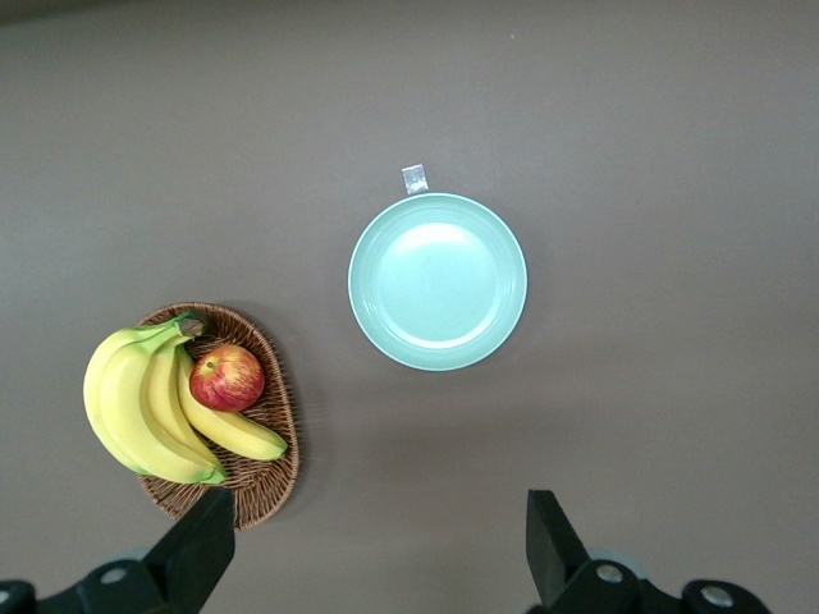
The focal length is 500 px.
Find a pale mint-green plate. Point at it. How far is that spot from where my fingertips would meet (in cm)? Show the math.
Where the fingertips would meet: at (382, 500), depth ≈ 16.4 cm
Pale mint-green plate: at (438, 283), depth ≈ 57.0 cm
Ahead = object depth - fingertip depth = 57.0 - 16.4 = 40.6 cm
Right of the fingertips ≈ 3.9 cm
Down from the fingertips ≈ -9.6 cm
Straight-line distance = √(ahead² + right² + down²) = √(40.6² + 3.9² + (-9.6)²) = 41.9 cm
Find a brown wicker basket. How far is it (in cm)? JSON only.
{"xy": [262, 486], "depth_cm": 60.2}
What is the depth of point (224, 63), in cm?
56.3
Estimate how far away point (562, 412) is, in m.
0.578
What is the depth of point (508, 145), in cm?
55.1
